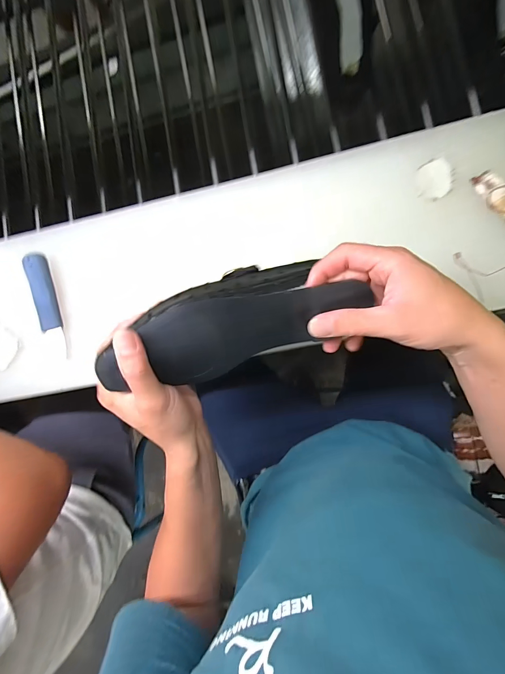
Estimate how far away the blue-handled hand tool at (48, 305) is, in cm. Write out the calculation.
Edge pixels: (35, 252), (65, 358)
True size parallel to the image plane: about 15.6 cm
Size in pixels = sqrt((65 - 35)^2 + (358 - 252)^2) = 110 px
Focal length: about 320 px
Distance from the camera = focal length * true size / size in pixels = 320 * 15.6 / 110 = 45.4 cm
